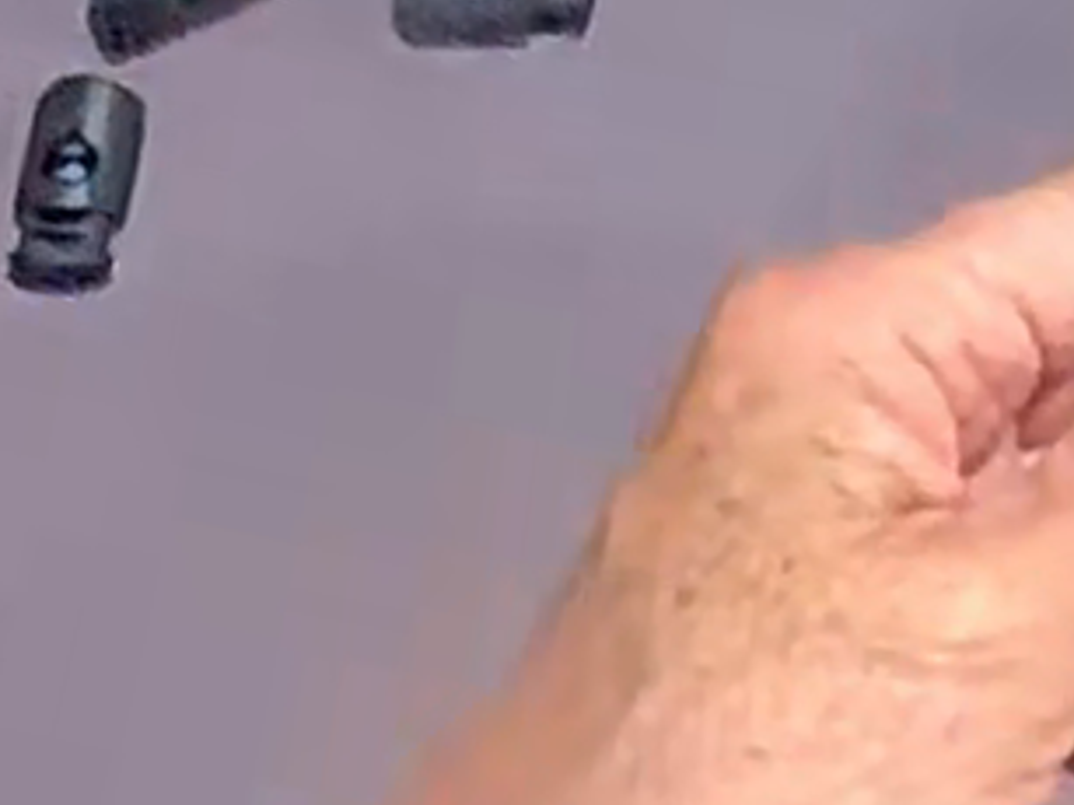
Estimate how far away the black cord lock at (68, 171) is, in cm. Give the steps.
Opposite edges: (101, 73), (51, 295)
Real size: about 3.1 cm
Size in the image = sqrt((101 - 51)^2 + (295 - 73)^2) = 228 px
Focal length: about 2370 px
Distance from the camera = focal length * real size / size in the image = 2370 * 3.1 / 228 = 32.2 cm
